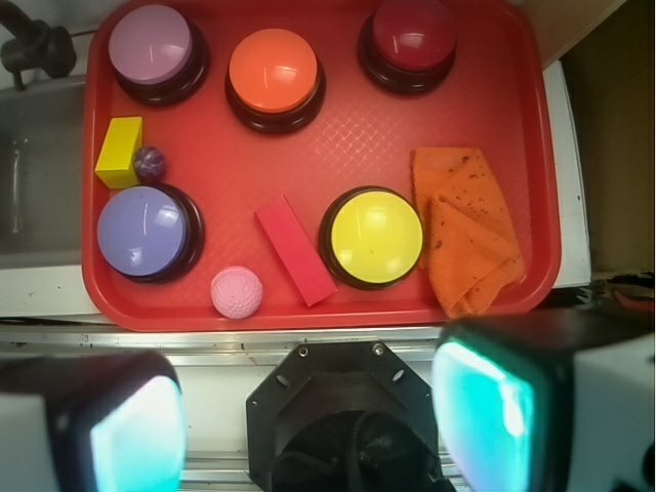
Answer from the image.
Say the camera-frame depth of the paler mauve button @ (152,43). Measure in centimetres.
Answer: 26.7
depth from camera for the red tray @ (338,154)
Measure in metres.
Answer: 0.301
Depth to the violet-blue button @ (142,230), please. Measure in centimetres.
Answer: 26.1
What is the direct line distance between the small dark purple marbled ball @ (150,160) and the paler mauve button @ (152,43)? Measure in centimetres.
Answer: 9.7
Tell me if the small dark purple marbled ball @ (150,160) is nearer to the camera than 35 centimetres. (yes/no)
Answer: yes
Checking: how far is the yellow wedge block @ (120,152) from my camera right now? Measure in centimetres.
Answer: 27.5
